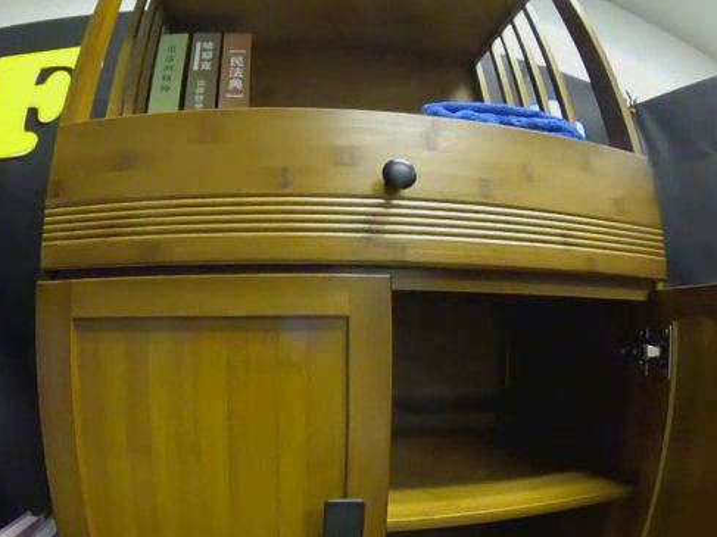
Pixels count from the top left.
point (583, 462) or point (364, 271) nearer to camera Point (364, 271)
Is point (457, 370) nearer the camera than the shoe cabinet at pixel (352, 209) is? No
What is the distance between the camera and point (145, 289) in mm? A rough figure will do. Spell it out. Three hundred twenty-two millimetres
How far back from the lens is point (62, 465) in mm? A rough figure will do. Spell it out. Two hundred eighty-two millimetres
